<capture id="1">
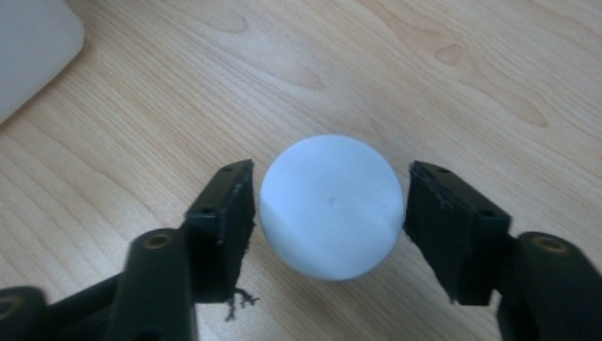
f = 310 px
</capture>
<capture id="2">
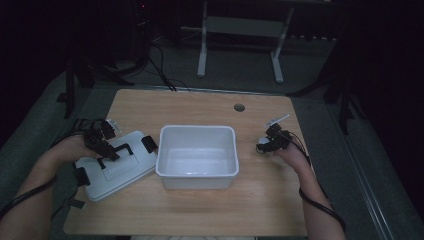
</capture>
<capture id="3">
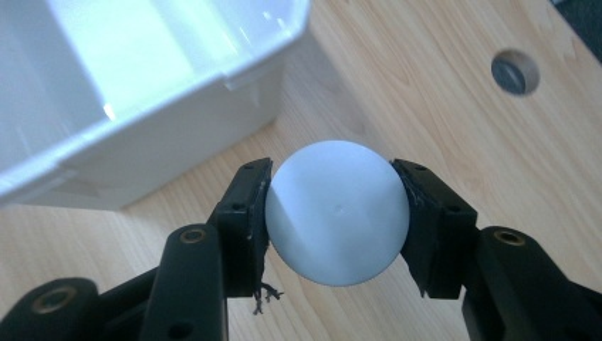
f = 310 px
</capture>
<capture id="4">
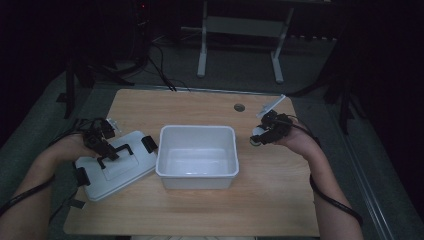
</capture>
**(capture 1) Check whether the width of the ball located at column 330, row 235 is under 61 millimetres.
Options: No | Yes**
Yes

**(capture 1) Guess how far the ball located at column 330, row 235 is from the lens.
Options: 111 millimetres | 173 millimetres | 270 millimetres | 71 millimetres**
71 millimetres

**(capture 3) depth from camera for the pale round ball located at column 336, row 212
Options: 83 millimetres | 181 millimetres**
83 millimetres

